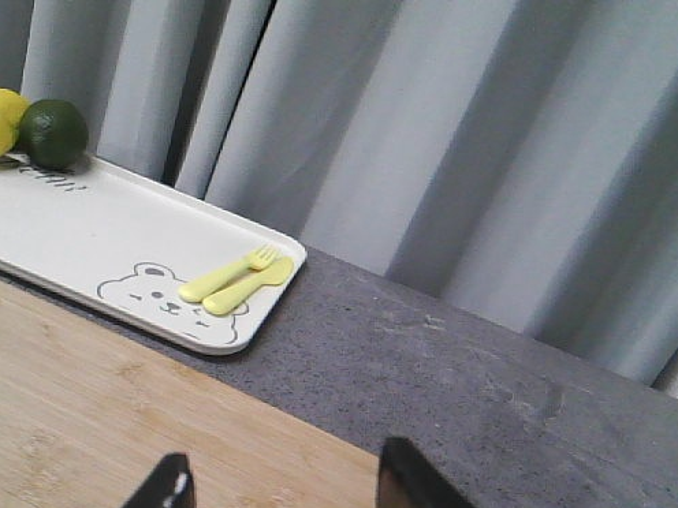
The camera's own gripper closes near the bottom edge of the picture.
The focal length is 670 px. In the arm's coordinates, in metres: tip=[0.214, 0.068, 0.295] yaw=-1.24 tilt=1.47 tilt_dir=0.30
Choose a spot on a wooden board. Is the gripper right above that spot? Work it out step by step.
Wooden board: pixel (2, 430)
Spot straight below the gripper: below the picture
Error right in the picture ≈ -0.105 m
Error up in the picture ≈ 0.189 m
Picture right, in the arm's axes = (cos(yaw), sin(yaw)) = (cos(-1.24), sin(-1.24)) = (0.325, -0.946)
Picture up, in the arm's axes = (-sin(yaw), cos(yaw)) = (0.946, 0.325)
Move = error right * picture right + error up * picture up = -0.105 * (0.325, -0.946) + 0.189 * (0.946, 0.325) = (0.145, 0.161) m
Target = tip + move = (0.214, 0.068) + (0.145, 0.161) = (0.359, 0.229) m
Length of the move = sqrt(0.145^2 + 0.161^2) = 0.217 m
Lined up (within 0.02 m)? 0.217 >= 0.02, so no
